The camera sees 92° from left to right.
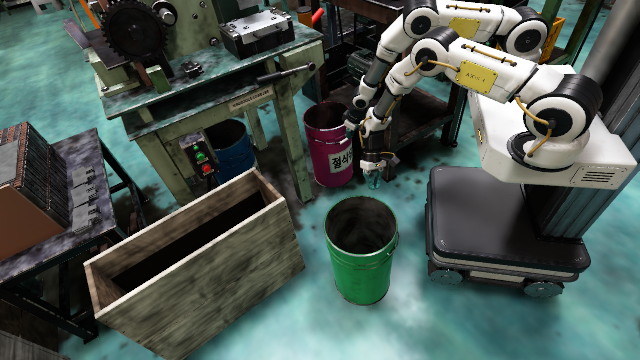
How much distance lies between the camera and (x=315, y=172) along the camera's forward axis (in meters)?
1.547

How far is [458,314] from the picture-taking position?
3.550 feet

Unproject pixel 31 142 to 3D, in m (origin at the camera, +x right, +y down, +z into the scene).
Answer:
(-0.944, -0.123, 1.017)

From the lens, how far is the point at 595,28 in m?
2.391

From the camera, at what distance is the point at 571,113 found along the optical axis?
544 mm

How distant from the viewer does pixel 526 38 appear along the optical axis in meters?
0.790

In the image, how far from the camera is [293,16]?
10.954ft

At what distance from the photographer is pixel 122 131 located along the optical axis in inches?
84.45

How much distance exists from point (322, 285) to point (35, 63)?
12.994 feet

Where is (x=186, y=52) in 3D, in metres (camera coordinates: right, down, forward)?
(-0.462, -0.441, 1.075)

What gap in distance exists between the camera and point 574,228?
91.8cm

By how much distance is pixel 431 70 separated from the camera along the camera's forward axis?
683mm

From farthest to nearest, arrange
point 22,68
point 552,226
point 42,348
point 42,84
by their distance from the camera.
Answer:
point 22,68 → point 42,84 → point 42,348 → point 552,226

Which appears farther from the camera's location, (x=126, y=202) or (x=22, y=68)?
(x=22, y=68)

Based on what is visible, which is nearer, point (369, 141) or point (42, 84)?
point (369, 141)

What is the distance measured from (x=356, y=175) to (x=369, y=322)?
728mm

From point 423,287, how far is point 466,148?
0.842 meters

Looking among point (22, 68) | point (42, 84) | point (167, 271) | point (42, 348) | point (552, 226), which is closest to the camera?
point (167, 271)

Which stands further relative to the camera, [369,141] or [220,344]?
[220,344]

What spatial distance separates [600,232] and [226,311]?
1.468 m

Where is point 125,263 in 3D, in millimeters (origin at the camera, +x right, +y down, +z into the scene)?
(-592, 254, 947)

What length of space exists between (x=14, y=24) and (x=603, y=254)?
6.781 m

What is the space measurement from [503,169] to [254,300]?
36.71 inches
